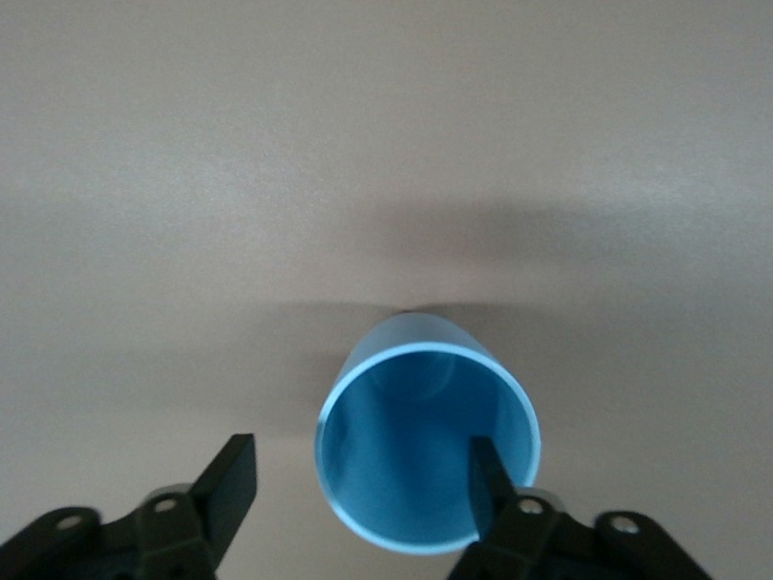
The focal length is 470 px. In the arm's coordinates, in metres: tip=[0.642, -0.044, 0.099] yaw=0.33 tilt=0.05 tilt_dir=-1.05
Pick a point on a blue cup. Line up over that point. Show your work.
Blue cup: at (419, 387)
Going straight down, the gripper lands at: (365, 429)
Gap right in the picture ≈ 0.027 m
Gap up in the picture ≈ 0.001 m
Picture right, in the arm's axes = (cos(yaw), sin(yaw)) = (cos(0.33), sin(0.33)) = (0.946, 0.324)
Picture up, in the arm's axes = (-sin(yaw), cos(yaw)) = (-0.324, 0.946)
Move = gap right * picture right + gap up * picture up = 0.027 * (0.946, 0.324) + 0.001 * (-0.324, 0.946) = (0.025, 0.010) m
Goal = tip + move = (0.642, -0.044) + (0.025, 0.010) = (0.667, -0.034) m
Distance to move = sqrt(0.025^2 + 0.010^2) = 0.027 m
Lined up before the move (within 0.02 m)? 0.027 >= 0.02, so no
